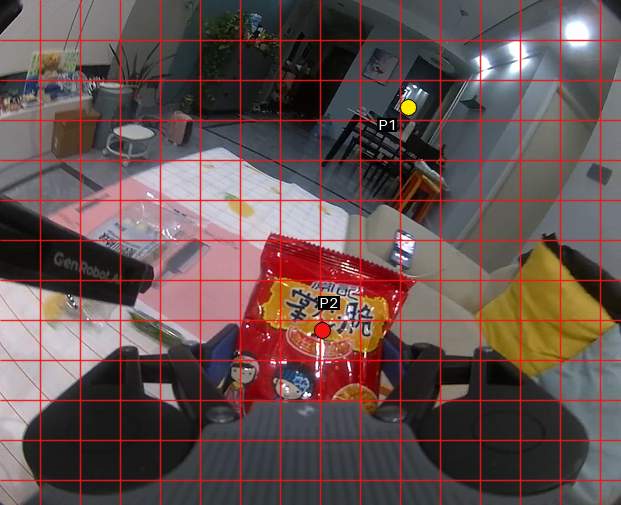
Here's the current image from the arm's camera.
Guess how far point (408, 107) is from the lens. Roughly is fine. It's roughly 4.4 metres from the lens.
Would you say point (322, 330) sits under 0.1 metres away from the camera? no
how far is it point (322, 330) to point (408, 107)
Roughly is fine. Around 5.4 metres, point to point.
